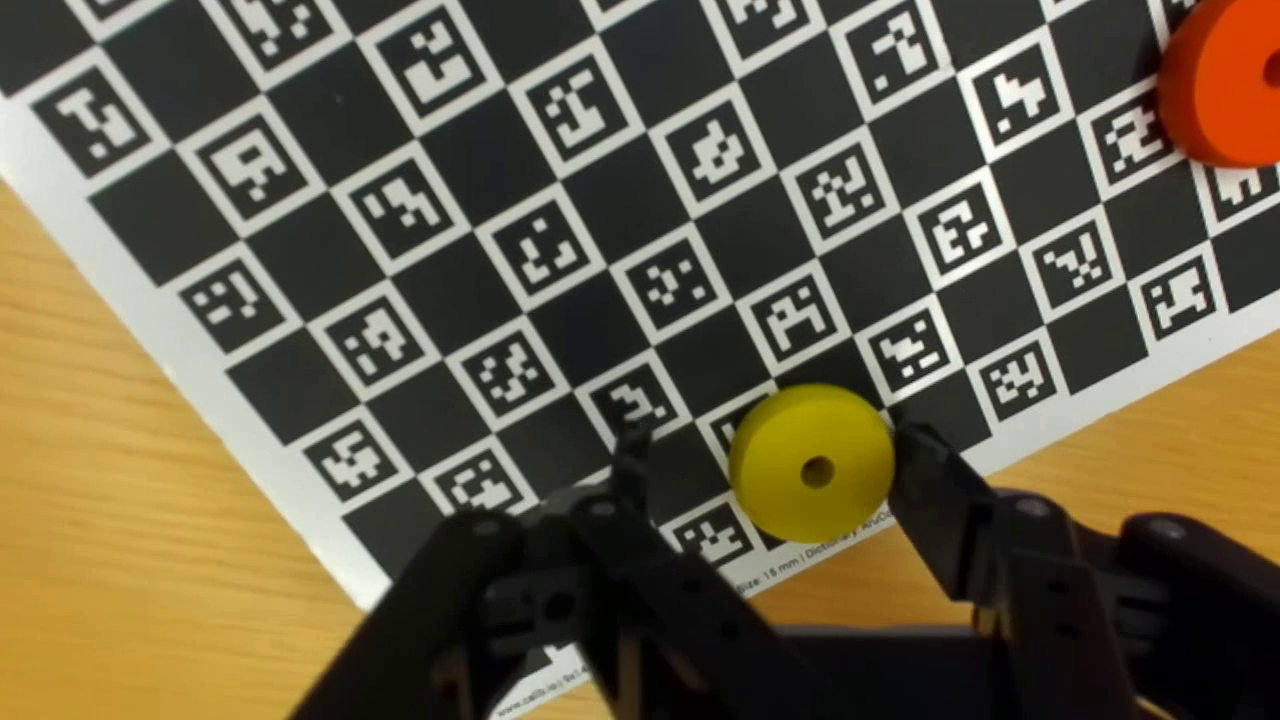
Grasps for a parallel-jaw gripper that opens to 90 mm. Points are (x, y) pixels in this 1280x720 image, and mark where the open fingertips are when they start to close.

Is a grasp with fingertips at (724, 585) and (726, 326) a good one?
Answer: No

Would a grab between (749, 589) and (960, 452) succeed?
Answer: No

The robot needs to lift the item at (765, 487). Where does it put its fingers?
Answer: [[699, 526], [918, 382]]

